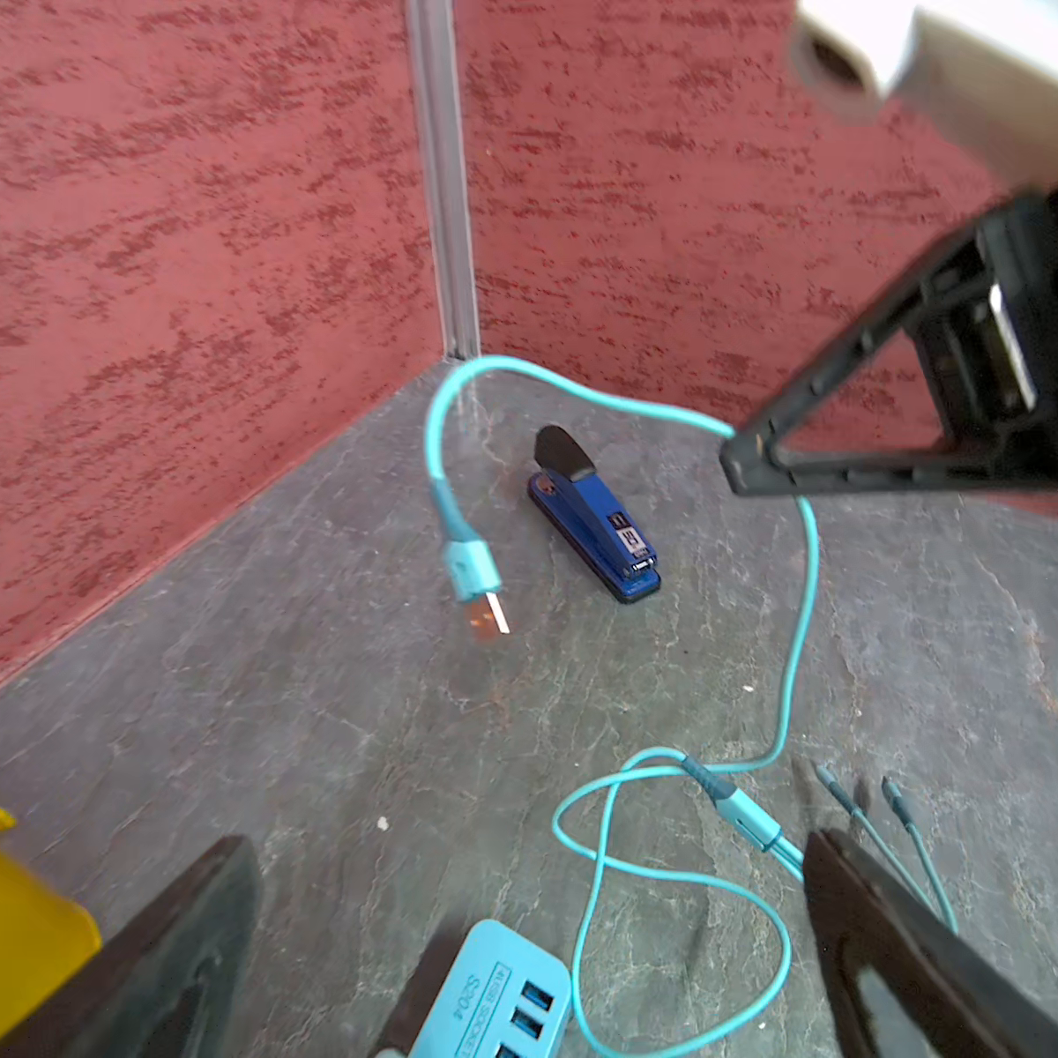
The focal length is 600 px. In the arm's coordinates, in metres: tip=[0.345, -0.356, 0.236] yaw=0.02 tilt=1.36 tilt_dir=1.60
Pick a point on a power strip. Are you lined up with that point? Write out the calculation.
Power strip: at (502, 1004)
Where the gripper would land if lowered straight down: below the picture
Offset right in the picture ≈ -0.019 m
Offset up in the picture ≈ 0.030 m
Picture right, in the arm's axes = (cos(yaw), sin(yaw)) = (cos(0.02), sin(0.02)) = (1.000, 0.020)
Picture up, in the arm's axes = (-sin(yaw), cos(yaw)) = (-0.020, 1.000)
Move = offset right * picture right + offset up * picture up = -0.019 * (1.000, 0.020) + 0.030 * (-0.020, 1.000) = (-0.020, 0.030) m
Target = tip + move = (0.345, -0.356) + (-0.020, 0.030) = (0.325, -0.326) m
Length of the move = sqrt((-0.020)^2 + 0.030^2) = 0.036 m
Lined up (within 0.02 m)? 0.036 >= 0.02, so no
